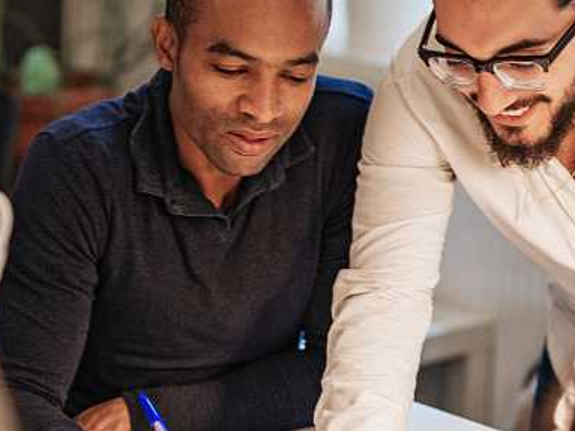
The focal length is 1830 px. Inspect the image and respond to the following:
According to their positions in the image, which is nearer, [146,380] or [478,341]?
[146,380]

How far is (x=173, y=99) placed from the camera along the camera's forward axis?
2234mm

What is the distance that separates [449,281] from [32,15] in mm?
1473

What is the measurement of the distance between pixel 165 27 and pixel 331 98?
24 cm

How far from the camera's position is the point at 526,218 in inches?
84.9

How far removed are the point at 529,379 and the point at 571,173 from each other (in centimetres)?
113

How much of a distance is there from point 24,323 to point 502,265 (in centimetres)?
152

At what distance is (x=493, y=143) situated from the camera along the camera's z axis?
2116mm

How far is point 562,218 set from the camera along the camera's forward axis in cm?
214

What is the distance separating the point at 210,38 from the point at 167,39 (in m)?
0.11

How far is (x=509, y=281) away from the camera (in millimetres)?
3497

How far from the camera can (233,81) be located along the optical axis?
213 centimetres

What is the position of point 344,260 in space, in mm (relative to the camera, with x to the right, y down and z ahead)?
(72, 56, 2304)

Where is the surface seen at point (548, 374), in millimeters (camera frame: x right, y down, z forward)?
(361, 219, 2541)

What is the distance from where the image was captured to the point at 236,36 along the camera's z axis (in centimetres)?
212

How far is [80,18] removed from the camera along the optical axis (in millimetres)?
4493

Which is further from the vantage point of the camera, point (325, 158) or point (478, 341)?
point (478, 341)

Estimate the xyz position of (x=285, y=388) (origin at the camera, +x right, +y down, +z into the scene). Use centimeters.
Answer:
(0, 21, 223)

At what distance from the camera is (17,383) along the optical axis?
83.4 inches

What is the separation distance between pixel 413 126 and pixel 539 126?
0.51ft

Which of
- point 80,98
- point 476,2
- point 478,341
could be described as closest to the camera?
point 476,2

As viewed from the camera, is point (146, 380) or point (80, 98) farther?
point (80, 98)

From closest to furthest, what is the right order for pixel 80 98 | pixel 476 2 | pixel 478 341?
pixel 476 2, pixel 478 341, pixel 80 98
